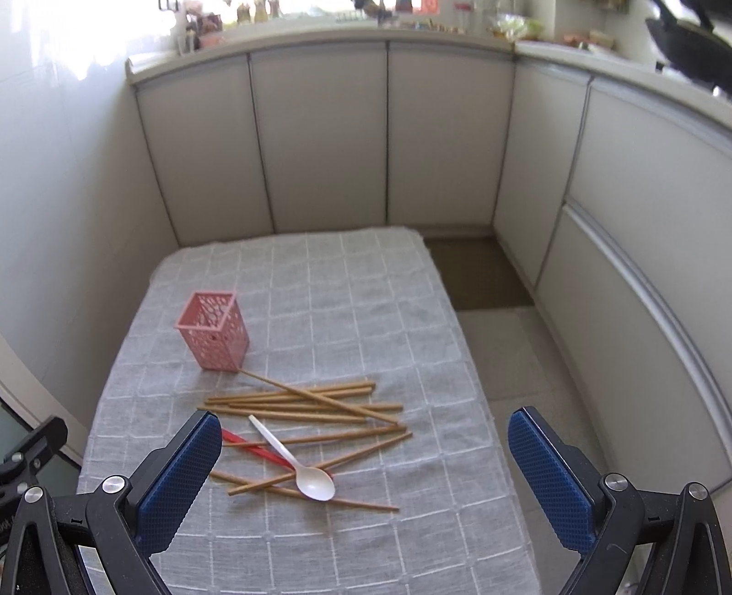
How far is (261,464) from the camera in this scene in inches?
14.58

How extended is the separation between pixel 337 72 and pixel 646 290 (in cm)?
91.9

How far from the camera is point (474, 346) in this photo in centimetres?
89.2

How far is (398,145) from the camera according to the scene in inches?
37.77

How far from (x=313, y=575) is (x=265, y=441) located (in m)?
0.17

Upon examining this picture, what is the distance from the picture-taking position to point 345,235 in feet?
2.29

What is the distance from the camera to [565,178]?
685 millimetres

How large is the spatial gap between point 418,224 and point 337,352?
790 millimetres

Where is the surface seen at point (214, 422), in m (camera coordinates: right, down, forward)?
(-0.041, 0.030, 0.081)

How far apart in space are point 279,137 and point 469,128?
581 mm

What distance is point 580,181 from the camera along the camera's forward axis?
630 mm

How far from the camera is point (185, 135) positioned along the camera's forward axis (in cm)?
85.3

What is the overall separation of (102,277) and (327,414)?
0.72 meters

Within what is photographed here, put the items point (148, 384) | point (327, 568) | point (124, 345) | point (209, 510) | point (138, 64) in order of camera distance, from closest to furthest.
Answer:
point (327, 568), point (209, 510), point (148, 384), point (124, 345), point (138, 64)

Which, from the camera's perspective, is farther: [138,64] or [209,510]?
[138,64]

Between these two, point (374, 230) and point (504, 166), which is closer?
point (374, 230)

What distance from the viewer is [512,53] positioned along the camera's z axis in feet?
2.42

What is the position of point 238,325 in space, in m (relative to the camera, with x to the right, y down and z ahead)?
(-0.187, 0.023, 0.469)

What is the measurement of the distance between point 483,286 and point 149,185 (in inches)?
45.21

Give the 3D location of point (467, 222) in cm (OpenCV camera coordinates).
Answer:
(36.0, -31.4, 117.1)

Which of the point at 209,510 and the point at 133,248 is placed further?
the point at 133,248

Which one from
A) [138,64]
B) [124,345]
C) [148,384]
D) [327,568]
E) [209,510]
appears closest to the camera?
[327,568]

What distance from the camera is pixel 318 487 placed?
0.34 meters
